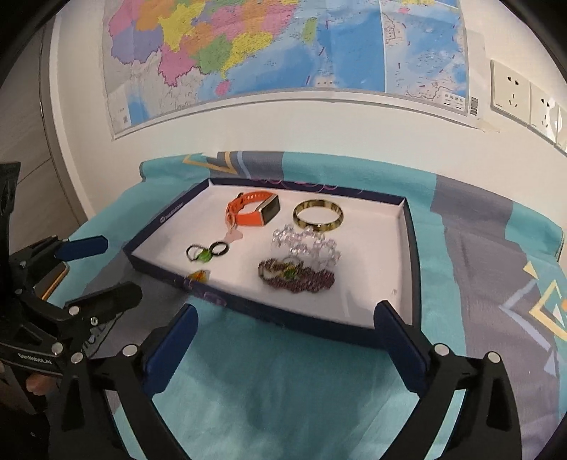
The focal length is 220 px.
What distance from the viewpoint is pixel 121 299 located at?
100mm

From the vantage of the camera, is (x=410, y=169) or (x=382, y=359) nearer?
(x=382, y=359)

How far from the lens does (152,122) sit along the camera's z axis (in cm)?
41.0

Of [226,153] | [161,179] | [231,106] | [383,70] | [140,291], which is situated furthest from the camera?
[161,179]

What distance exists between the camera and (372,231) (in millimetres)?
235

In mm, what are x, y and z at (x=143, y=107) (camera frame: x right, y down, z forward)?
(-365, -355, 388)

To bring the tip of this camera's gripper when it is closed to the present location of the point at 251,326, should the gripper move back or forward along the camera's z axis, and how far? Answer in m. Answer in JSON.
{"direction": "forward", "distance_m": 0.033}

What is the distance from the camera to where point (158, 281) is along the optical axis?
204 mm

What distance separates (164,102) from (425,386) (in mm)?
589

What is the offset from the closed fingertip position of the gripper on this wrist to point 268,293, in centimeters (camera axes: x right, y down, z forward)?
(-1.5, 0.6, 5.5)

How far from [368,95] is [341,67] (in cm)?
5.8

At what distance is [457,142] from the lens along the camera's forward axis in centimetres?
22.3

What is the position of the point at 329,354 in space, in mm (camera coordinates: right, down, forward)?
(32, 78, 139)

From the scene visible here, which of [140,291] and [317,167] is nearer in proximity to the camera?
[140,291]

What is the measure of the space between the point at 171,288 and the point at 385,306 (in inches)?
7.61

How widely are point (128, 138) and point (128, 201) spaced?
27.3 centimetres

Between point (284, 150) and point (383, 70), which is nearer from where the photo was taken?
point (383, 70)

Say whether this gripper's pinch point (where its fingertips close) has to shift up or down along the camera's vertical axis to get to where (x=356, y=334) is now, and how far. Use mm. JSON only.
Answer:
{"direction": "down", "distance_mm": 23}

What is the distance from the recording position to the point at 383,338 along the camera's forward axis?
9.6 cm

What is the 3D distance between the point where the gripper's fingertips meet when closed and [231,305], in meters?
0.06

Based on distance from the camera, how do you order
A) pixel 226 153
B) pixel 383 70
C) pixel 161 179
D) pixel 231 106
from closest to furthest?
pixel 383 70 < pixel 231 106 < pixel 226 153 < pixel 161 179

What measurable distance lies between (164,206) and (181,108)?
232 millimetres

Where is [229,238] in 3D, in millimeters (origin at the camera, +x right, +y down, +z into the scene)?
(-64, -7, 243)

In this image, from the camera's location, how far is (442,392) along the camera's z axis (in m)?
0.04

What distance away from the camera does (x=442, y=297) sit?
0.16m

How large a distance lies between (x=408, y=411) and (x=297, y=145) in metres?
0.38

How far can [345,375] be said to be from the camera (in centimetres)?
12.5
